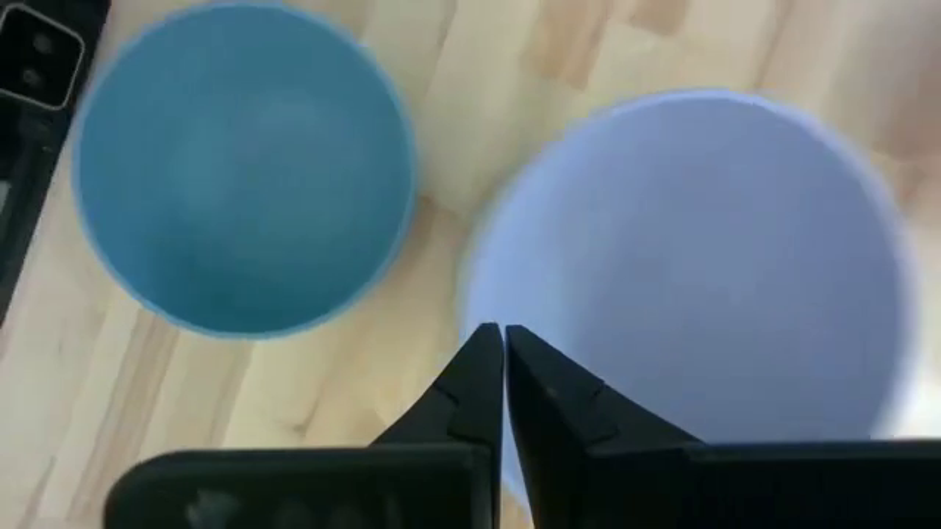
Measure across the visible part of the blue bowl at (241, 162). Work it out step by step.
Actual span ≈ 14.7 cm
Edge pixels: (120, 281), (368, 58)
Apparent span = √((368 - 120)² + (281 - 58)²) = 334 px
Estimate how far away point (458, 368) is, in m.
0.080
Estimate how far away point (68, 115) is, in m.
0.264
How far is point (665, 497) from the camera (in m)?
0.043
